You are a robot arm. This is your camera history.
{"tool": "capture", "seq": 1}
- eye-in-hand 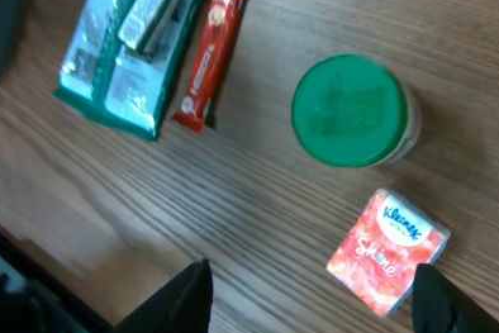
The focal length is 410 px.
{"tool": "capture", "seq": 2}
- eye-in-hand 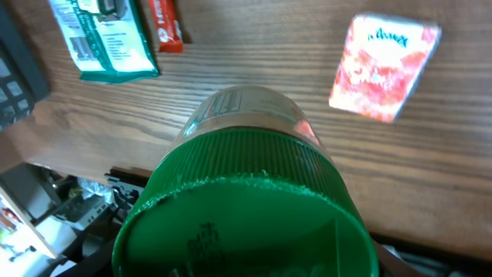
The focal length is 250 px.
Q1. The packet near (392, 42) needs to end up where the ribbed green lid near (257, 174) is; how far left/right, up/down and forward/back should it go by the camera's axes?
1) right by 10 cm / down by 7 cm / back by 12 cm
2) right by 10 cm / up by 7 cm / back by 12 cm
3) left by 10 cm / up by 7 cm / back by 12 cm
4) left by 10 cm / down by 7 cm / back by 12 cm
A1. 4

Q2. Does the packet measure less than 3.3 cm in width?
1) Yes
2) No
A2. 2

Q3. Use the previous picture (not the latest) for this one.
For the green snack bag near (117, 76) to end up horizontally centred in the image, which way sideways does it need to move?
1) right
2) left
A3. 1

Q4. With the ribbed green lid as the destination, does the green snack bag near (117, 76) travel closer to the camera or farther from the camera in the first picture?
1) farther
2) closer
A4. 2

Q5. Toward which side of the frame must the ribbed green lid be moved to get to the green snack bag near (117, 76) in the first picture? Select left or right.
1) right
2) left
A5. 2

